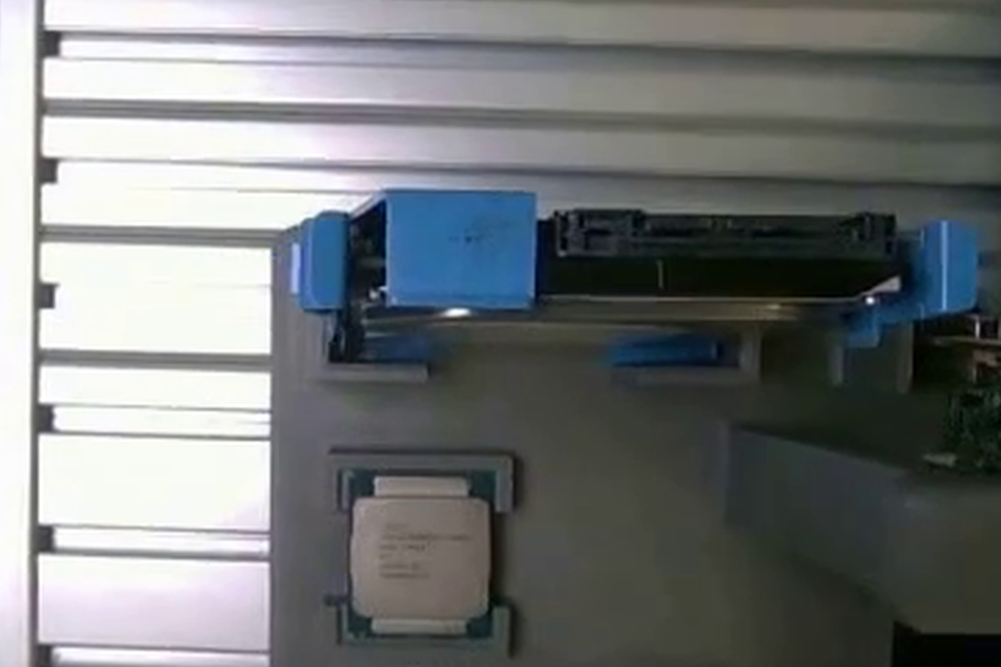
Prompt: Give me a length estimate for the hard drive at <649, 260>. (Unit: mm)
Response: 63

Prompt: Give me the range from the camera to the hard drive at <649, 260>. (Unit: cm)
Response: 19.2

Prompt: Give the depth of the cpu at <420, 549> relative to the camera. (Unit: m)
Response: 0.333

